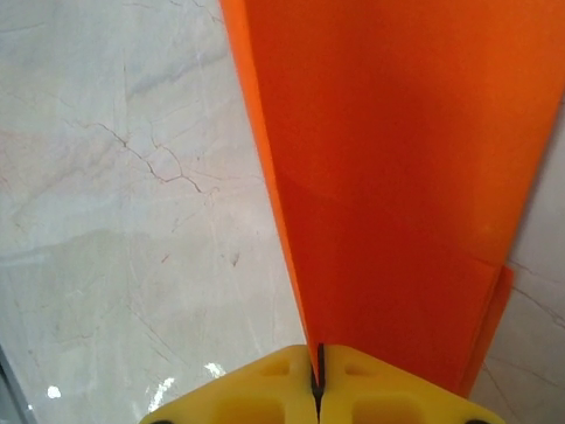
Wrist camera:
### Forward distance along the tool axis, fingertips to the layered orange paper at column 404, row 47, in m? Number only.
0.031

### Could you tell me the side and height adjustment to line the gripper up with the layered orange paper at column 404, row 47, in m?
0.017 to the right / 0.059 up

